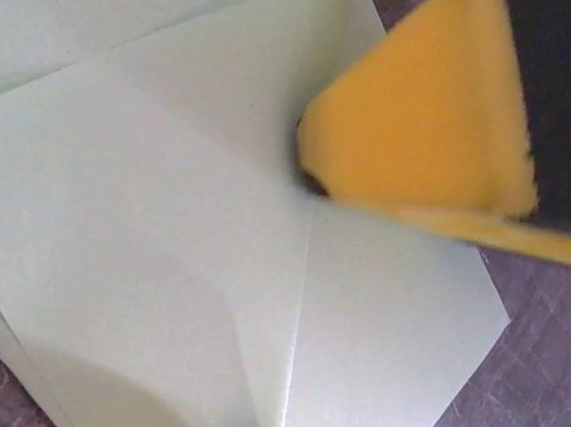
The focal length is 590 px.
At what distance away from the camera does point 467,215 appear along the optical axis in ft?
0.27

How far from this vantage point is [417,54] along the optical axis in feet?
0.28

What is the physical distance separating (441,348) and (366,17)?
0.233 feet

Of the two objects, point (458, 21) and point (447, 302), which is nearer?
point (458, 21)

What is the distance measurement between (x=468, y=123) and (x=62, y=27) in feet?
0.19

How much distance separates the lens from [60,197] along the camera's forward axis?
0.08 meters

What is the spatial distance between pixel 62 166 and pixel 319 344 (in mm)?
54

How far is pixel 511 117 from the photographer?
76 millimetres

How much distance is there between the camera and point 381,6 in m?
0.12

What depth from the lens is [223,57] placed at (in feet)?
0.32

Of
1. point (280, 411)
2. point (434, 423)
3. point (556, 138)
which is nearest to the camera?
point (556, 138)

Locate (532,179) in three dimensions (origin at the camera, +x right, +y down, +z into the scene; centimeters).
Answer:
(3.1, -0.4, 7.5)

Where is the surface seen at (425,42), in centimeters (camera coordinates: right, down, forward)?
(1.9, -2.3, 8.4)

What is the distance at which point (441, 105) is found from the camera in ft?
0.27

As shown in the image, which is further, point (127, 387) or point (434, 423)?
point (434, 423)

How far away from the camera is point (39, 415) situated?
2.90 inches

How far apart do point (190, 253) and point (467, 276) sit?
0.238 ft
